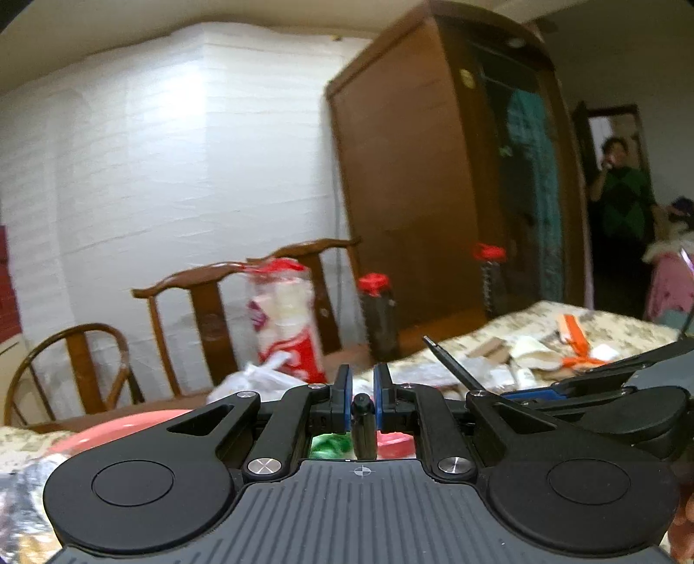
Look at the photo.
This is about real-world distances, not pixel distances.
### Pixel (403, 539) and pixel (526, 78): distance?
about 162.5 cm

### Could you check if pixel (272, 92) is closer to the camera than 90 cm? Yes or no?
no

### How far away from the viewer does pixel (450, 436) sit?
about 7.2 cm

